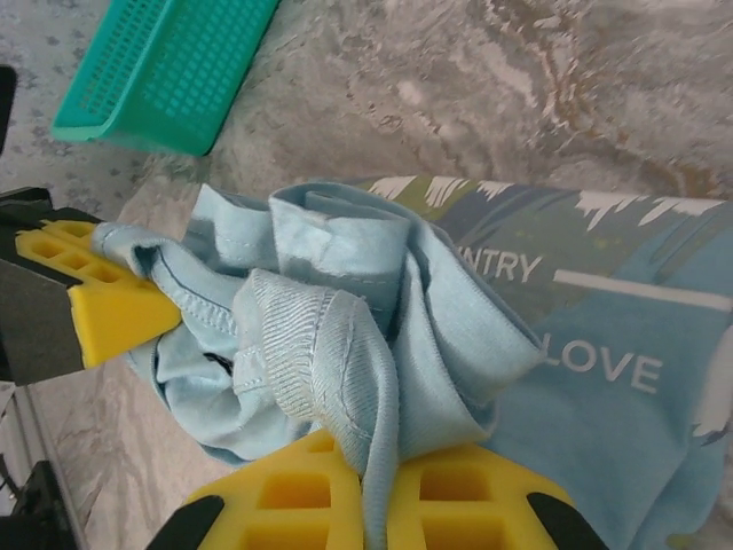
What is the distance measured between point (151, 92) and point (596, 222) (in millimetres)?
396

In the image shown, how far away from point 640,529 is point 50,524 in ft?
1.650

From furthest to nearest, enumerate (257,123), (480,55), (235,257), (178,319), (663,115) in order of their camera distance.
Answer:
(257,123), (480,55), (663,115), (178,319), (235,257)

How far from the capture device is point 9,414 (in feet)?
2.044

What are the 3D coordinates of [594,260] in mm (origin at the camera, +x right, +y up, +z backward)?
(90, 6, -176)

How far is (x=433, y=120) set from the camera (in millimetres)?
294

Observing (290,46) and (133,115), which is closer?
(133,115)

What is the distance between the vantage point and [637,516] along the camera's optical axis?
0.142 meters

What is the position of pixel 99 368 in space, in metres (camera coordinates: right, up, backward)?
(-0.298, -0.103, -0.492)

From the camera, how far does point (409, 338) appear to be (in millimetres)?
78

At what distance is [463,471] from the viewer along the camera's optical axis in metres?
0.071

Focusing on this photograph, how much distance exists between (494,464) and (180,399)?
5.58 inches

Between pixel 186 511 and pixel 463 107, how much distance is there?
274mm

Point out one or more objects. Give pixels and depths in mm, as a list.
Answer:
- t-shirt (345, 332): 76 mm
- basket (160, 69): 407 mm

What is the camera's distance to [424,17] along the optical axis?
0.336 meters

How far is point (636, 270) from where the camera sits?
0.166m

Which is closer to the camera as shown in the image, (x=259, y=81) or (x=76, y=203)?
(x=259, y=81)

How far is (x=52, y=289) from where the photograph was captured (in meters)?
0.157
